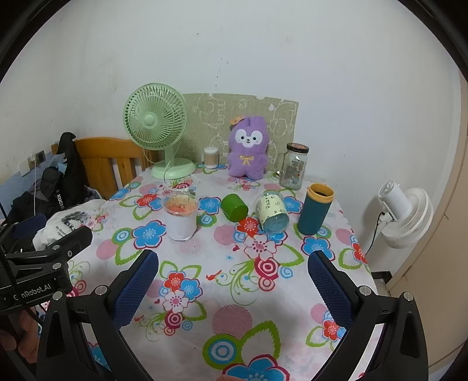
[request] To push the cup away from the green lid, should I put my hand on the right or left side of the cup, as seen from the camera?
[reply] Left
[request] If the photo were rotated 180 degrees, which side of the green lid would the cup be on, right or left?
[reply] Left
